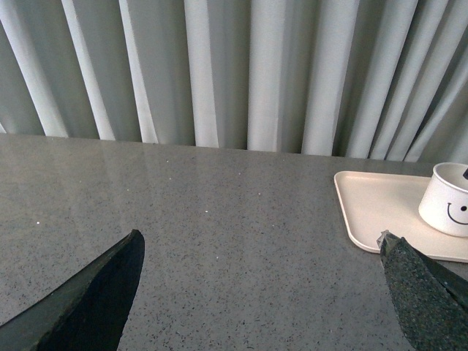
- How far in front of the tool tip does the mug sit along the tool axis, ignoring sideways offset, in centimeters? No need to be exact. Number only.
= 27
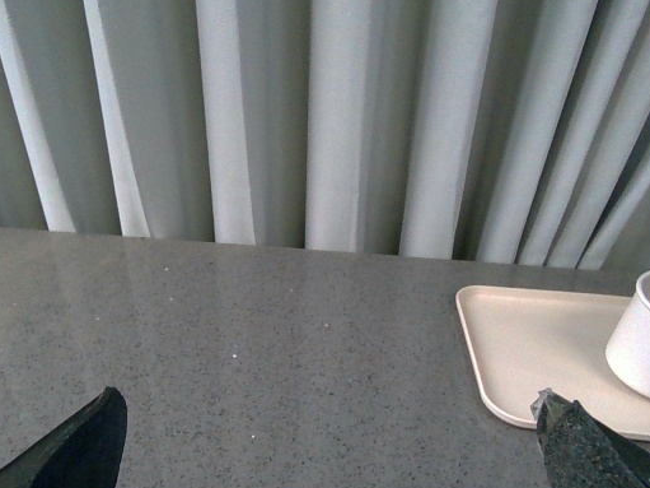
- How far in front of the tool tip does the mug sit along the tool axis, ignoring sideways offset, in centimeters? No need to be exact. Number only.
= 26
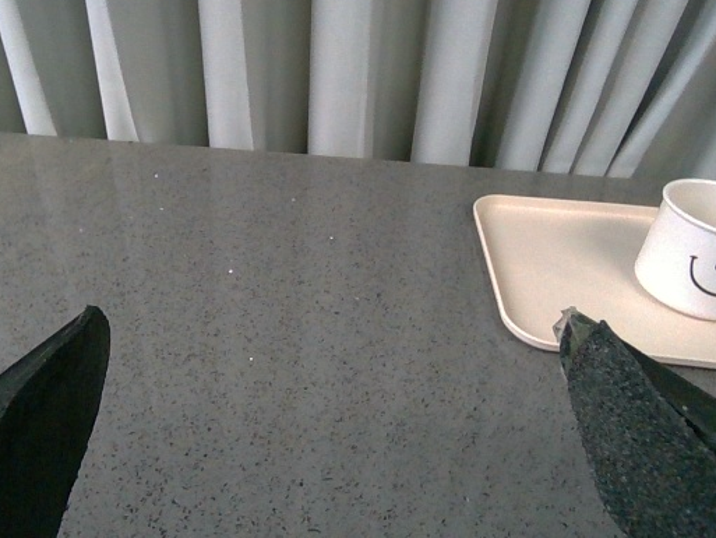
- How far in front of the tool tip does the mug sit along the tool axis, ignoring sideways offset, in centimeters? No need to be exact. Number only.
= 27
